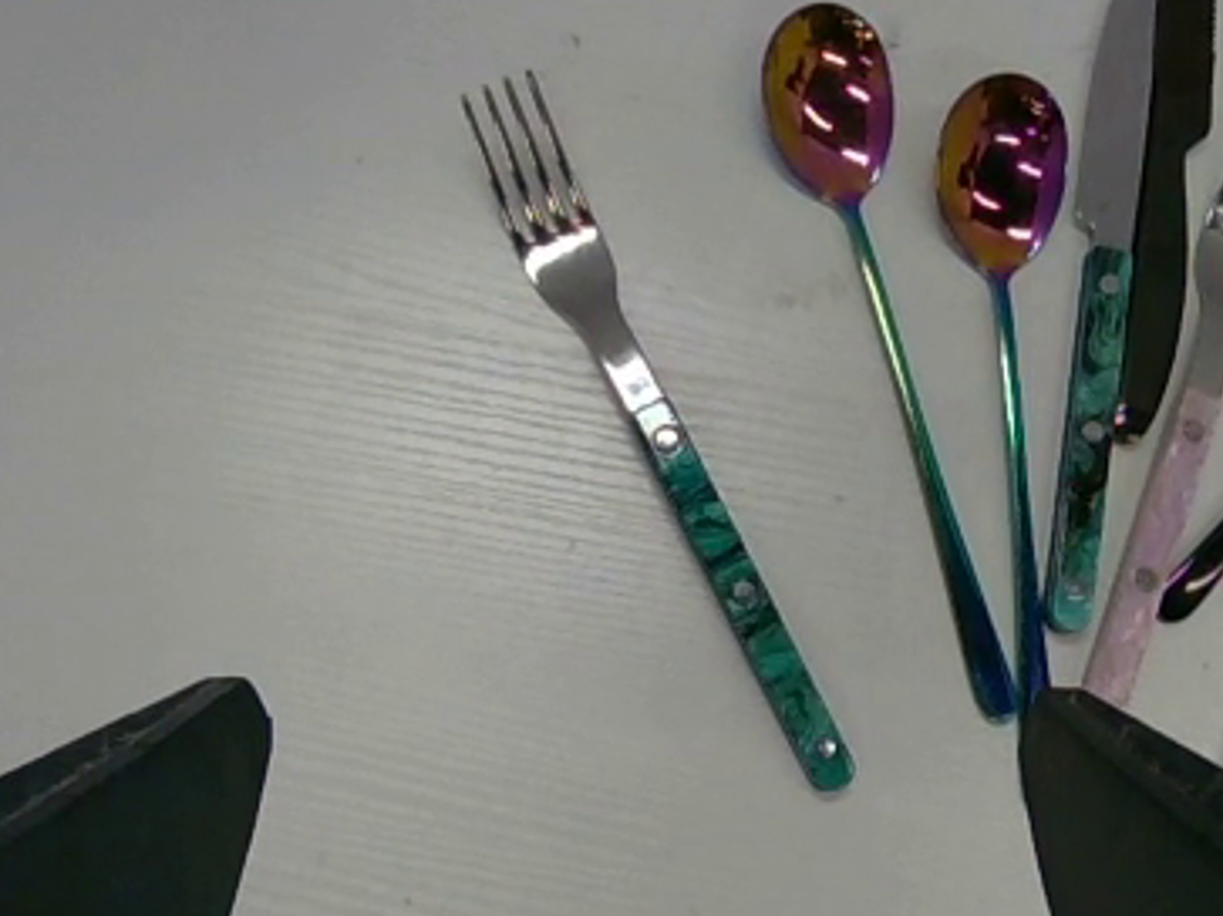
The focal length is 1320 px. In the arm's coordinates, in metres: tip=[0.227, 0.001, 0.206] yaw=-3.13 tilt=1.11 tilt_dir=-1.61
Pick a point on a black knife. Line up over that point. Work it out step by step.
Black knife: at (1180, 119)
Going straight down, the gripper lands at: (590, 798)
Offset right in the picture: about 0.173 m
Offset up in the picture: about 0.202 m
Picture right, in the arm's axes = (cos(yaw), sin(yaw)) = (cos(-3.13), sin(-3.13)) = (-1.000, -0.012)
Picture up, in the arm's axes = (-sin(yaw), cos(yaw)) = (0.012, -1.000)
Move = offset right * picture right + offset up * picture up = 0.173 * (-1.000, -0.012) + 0.202 * (0.012, -1.000) = (-0.171, -0.204) m
Goal = tip + move = (0.227, 0.001) + (-0.171, -0.204) = (0.056, -0.203) m
Distance to move = sqrt((-0.171)^2 + (-0.204)^2) = 0.266 m
Lined up before the move (within 0.02 m)? 0.266 >= 0.02, so no
